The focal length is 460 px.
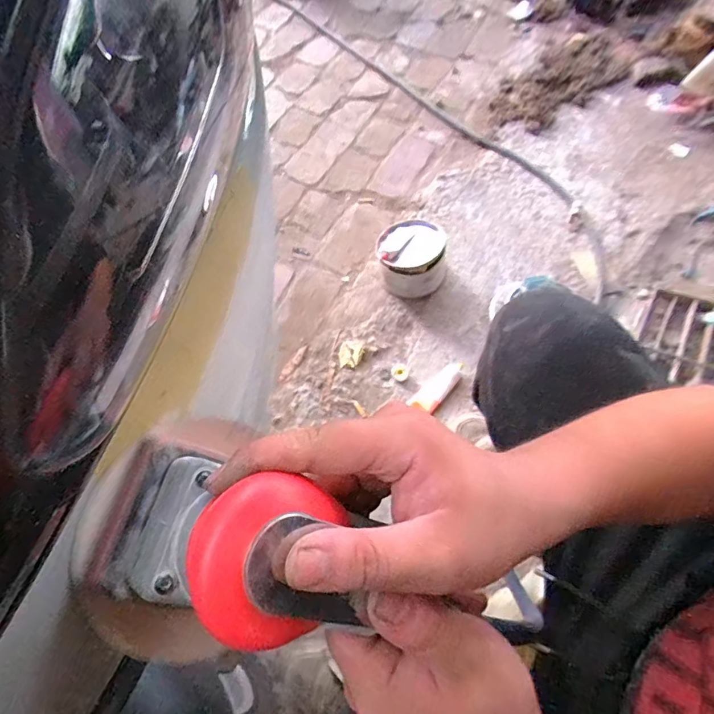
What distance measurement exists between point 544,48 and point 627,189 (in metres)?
0.592

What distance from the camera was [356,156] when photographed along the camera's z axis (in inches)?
50.14

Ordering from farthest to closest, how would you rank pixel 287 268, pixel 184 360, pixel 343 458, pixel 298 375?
pixel 287 268 > pixel 298 375 > pixel 184 360 > pixel 343 458

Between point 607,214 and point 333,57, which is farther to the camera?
point 333,57

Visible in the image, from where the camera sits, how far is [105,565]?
7.93 inches

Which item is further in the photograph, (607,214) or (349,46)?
(349,46)

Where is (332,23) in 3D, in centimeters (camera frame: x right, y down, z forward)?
(-8.2, -110.6, 151.3)

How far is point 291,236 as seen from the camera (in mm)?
1174

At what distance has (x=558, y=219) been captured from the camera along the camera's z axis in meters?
1.141

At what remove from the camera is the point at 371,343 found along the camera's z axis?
1018mm

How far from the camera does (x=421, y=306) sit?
1052mm

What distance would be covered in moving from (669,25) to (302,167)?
46.21 inches

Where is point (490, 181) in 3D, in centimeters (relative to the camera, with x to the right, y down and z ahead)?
(35.2, -46.1, 120.3)

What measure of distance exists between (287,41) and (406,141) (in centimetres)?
62.8

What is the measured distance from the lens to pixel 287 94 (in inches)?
54.58

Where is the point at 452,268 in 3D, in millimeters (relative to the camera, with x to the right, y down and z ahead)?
(229, -213, 1097)

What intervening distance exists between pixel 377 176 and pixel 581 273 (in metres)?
0.585

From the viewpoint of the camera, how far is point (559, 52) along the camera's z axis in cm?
141.3

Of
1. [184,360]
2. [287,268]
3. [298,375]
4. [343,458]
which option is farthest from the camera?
[287,268]

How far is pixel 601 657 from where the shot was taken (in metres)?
0.385

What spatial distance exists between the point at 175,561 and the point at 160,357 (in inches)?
3.95

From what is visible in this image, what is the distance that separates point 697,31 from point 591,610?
1630mm

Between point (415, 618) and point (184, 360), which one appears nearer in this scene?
point (415, 618)
